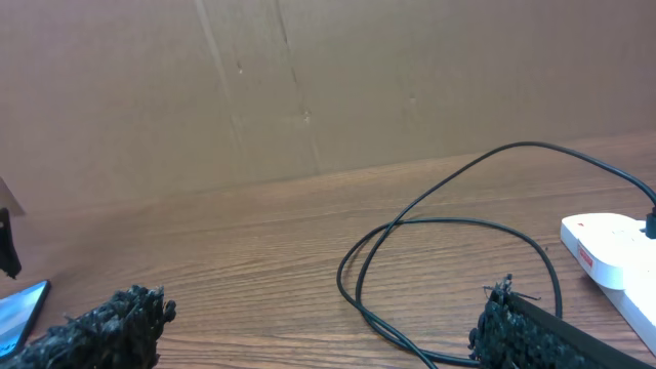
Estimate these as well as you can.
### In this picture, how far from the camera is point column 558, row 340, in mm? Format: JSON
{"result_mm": 67}

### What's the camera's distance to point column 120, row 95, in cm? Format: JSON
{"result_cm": 67.0}

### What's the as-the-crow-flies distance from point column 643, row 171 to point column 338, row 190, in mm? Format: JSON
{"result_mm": 416}

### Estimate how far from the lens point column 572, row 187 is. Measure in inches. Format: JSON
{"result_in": 16.9}

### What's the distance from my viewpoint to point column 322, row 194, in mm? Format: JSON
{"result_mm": 582}

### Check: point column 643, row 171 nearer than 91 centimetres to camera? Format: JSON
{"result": true}

